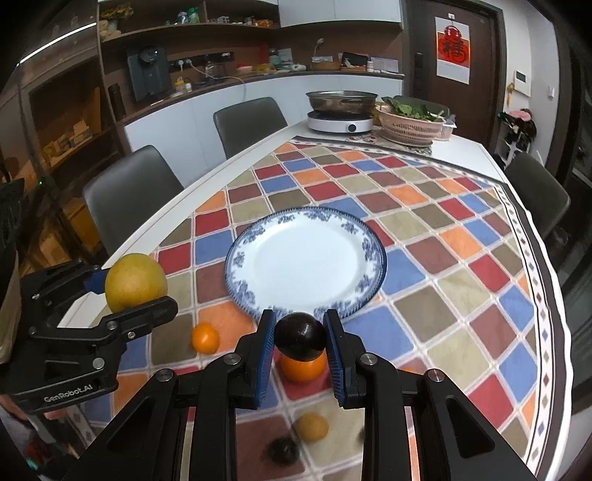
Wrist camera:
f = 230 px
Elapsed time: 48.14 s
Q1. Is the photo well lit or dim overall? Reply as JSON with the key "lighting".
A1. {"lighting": "well lit"}

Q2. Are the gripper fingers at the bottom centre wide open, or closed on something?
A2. Closed on something

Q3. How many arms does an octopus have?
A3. An octopus has eight arms.

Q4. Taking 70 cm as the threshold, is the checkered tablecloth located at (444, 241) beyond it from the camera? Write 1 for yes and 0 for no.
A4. 0

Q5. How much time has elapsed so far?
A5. The elapsed time is 48.14 s.

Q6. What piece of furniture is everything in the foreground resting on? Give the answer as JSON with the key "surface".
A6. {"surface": "table"}

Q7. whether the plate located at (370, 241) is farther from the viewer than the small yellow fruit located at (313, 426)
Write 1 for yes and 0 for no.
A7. 1

